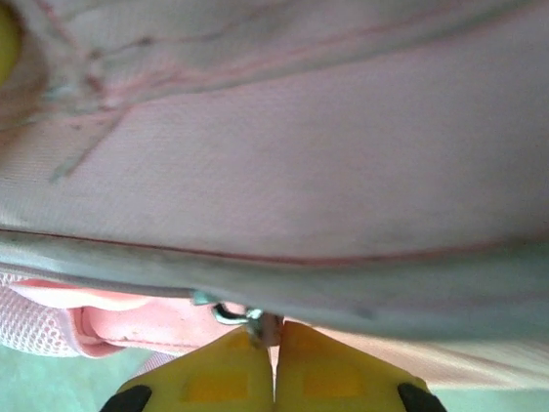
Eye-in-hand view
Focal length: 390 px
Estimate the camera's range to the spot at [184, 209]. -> 113 millimeters
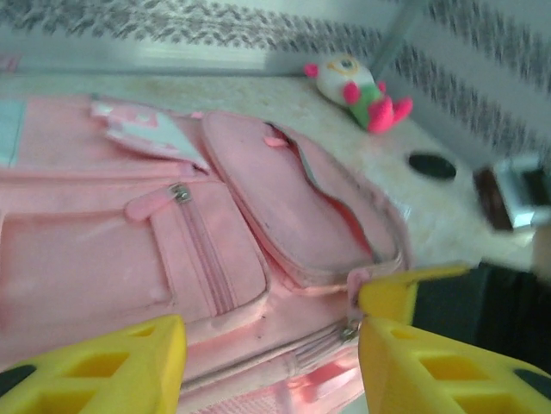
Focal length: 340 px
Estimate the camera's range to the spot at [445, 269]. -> 199 millimeters
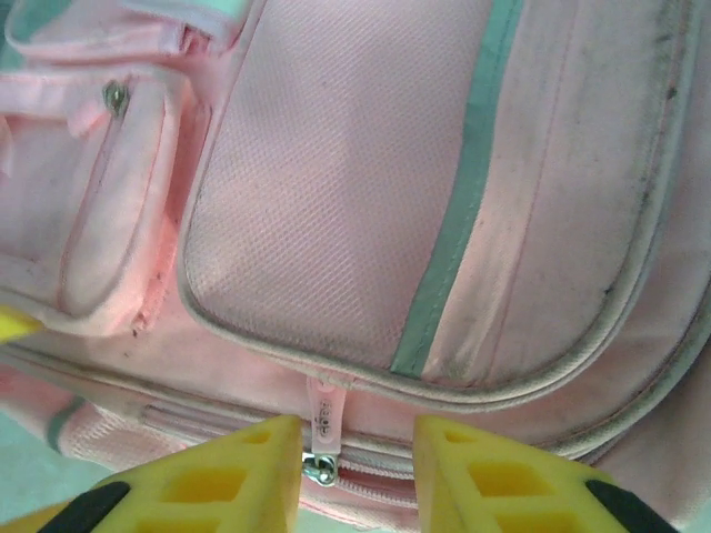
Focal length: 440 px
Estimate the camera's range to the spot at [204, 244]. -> 154 millimeters
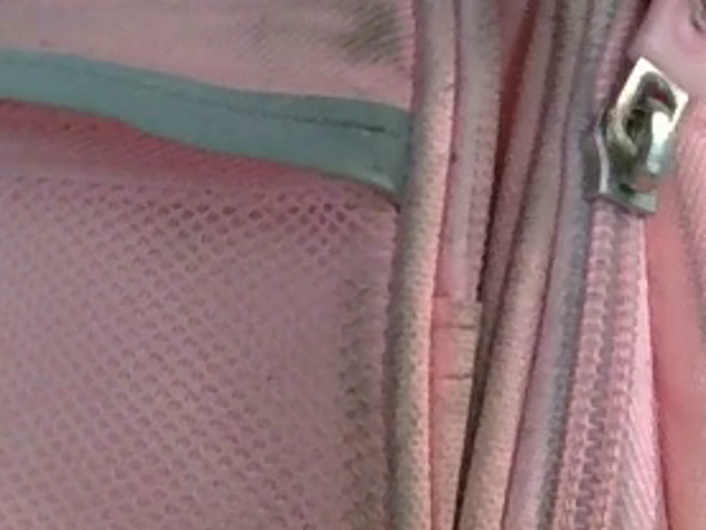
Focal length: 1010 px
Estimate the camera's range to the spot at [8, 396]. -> 131 millimeters
